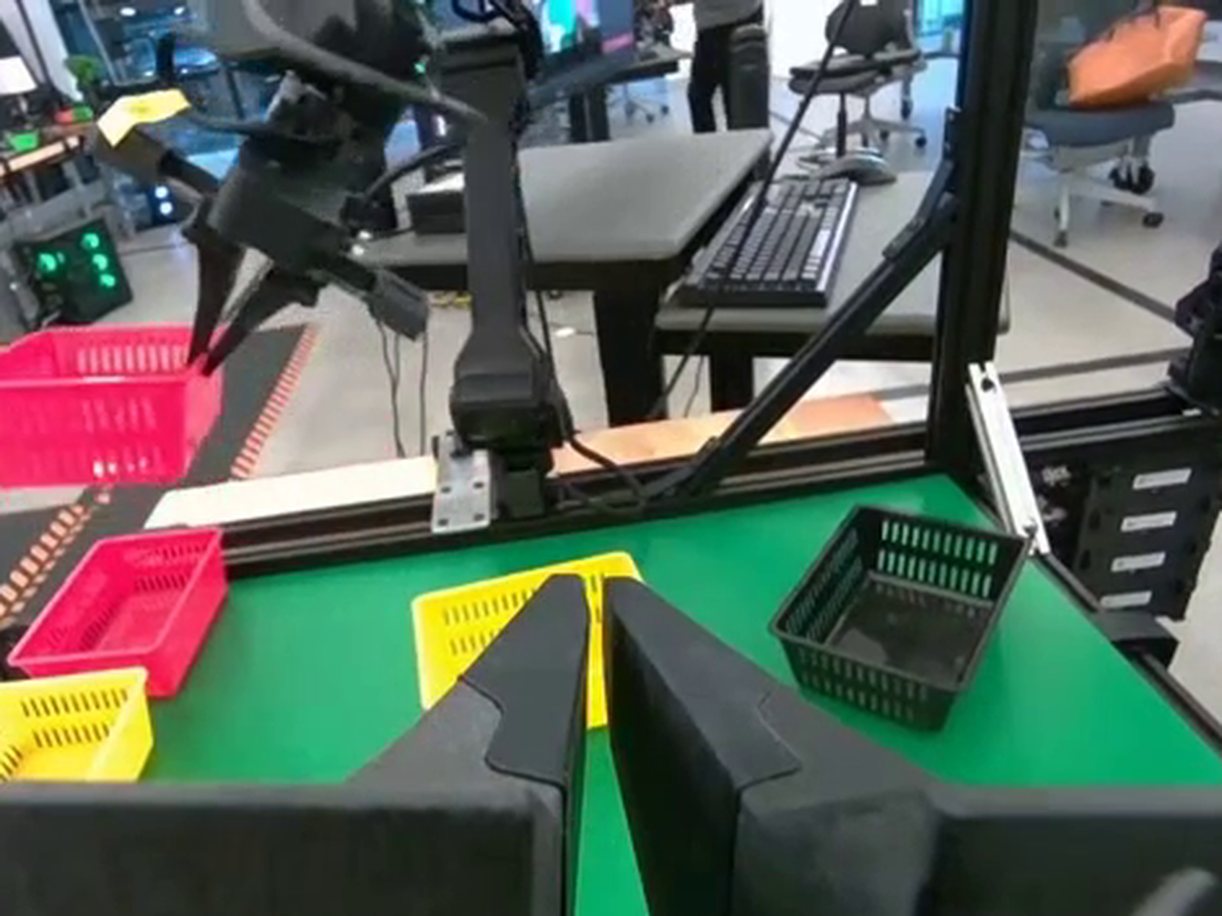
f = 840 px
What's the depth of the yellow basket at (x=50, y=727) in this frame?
Depth: 56.6 cm.

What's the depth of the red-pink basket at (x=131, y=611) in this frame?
Depth: 69.7 cm.

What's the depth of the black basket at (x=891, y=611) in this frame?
Depth: 57.5 cm.

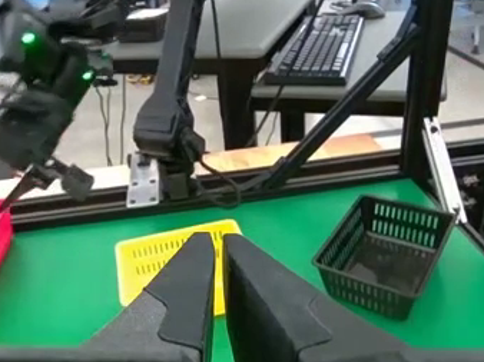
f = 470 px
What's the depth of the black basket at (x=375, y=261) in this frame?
Depth: 56.7 cm.

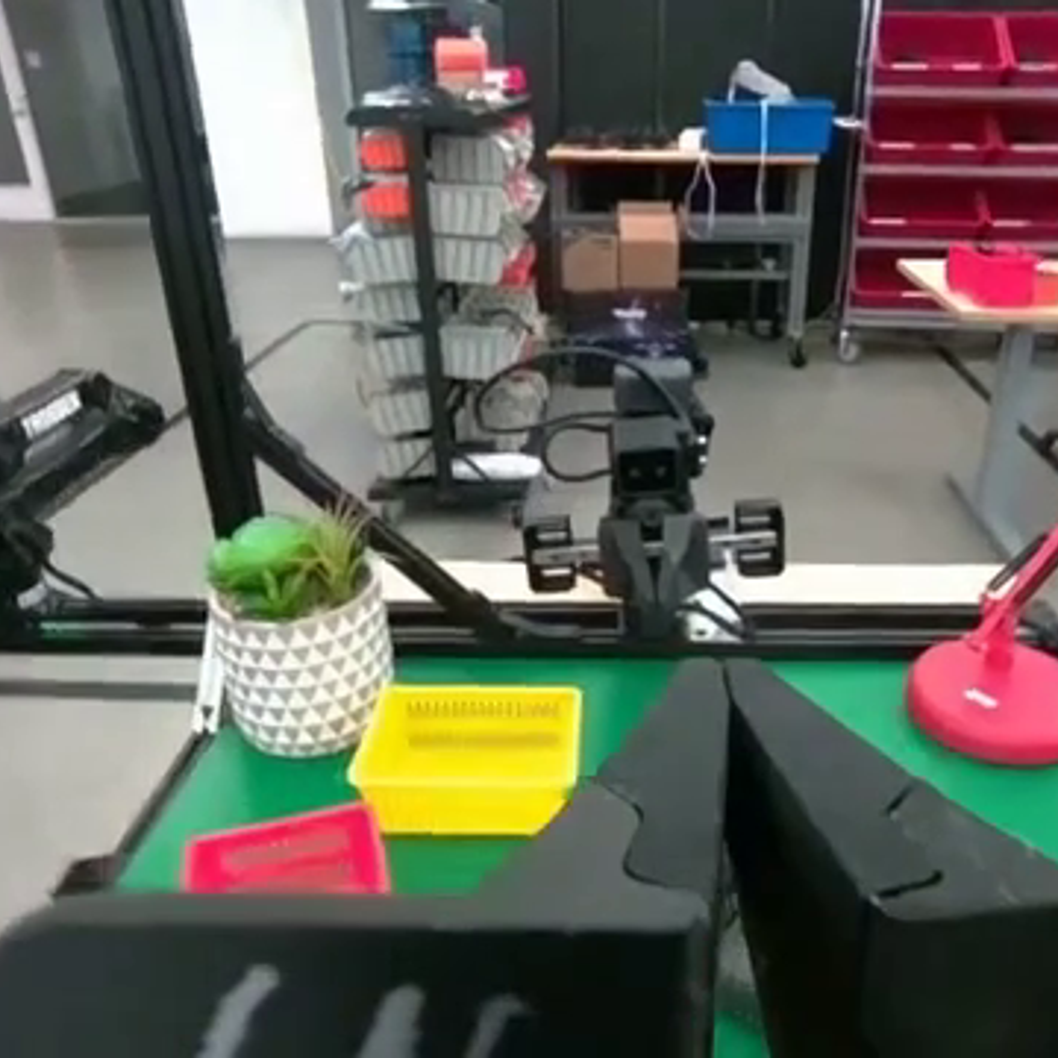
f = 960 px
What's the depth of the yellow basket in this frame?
Depth: 62.8 cm.

